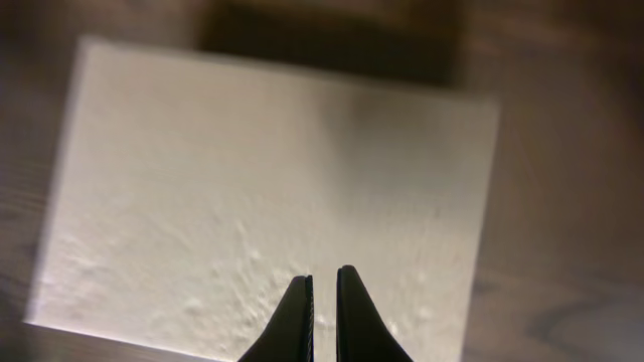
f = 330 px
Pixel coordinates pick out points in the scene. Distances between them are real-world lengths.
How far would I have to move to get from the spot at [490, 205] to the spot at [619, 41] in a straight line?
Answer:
Approx. 13.9cm
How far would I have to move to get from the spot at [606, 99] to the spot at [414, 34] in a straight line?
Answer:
Approx. 14.4cm
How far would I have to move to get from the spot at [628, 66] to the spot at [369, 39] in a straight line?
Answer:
Approx. 18.0cm
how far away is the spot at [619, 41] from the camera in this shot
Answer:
Approx. 22.3cm
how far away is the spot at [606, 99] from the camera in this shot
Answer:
Approx. 23.0cm
